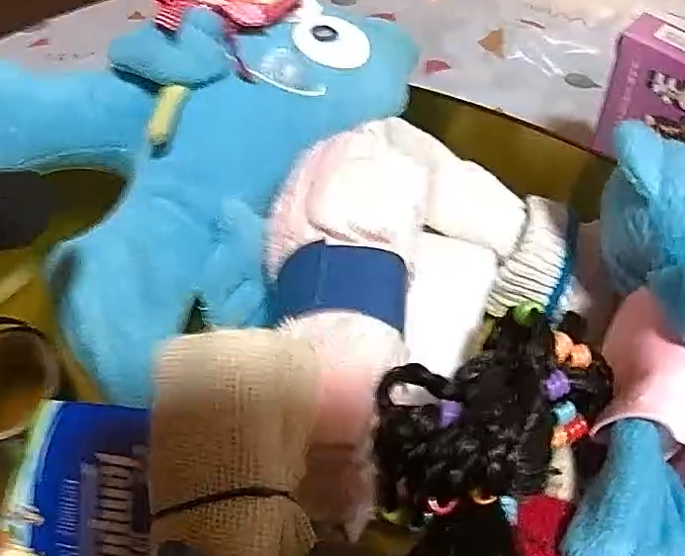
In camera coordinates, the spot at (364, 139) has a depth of 20 cm.
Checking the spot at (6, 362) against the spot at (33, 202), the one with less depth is the spot at (33, 202).
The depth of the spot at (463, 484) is 12 cm.
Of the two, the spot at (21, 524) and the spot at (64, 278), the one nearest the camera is the spot at (21, 524).
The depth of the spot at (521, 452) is 12 cm.
